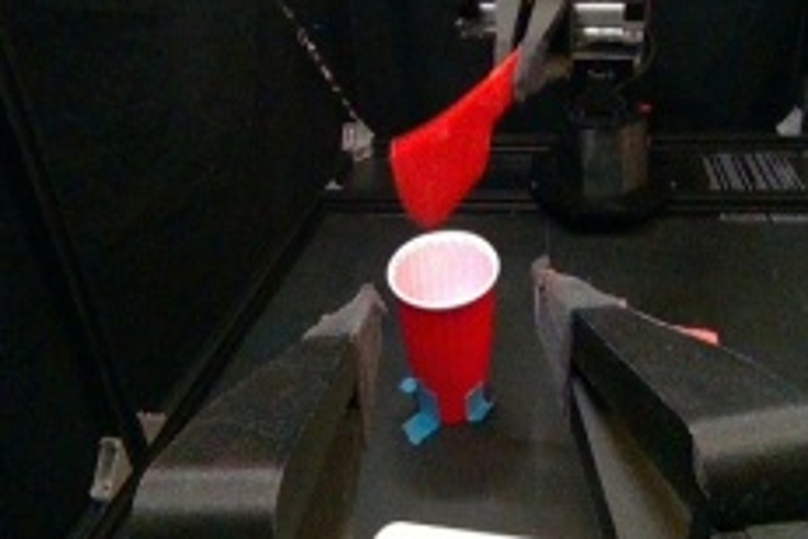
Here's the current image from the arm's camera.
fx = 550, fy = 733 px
Operator: Grasp planning: width of the red cup? (in cm) Tell me briefly.
Robot: Looks like 7.5 cm.
Operator: depth of the red cup
(in cm) Tell me briefly.
Robot: 53.7 cm or so.
